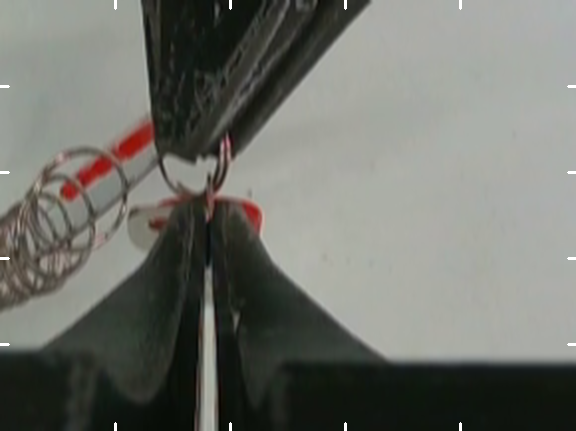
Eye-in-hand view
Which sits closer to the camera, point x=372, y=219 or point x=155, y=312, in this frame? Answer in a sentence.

Point x=155, y=312 is nearer.

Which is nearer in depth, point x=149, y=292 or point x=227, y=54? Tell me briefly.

Looks like point x=149, y=292.

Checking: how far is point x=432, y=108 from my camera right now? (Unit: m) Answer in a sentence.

Point x=432, y=108 sits about 0.492 m away.

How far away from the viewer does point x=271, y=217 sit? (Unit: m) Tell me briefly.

Somewhere near 0.416 m.

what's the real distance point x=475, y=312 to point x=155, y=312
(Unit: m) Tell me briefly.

Close to 0.416 m.

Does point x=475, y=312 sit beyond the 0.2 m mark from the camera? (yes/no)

yes

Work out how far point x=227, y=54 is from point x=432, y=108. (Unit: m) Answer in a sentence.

That's roughly 0.383 m.

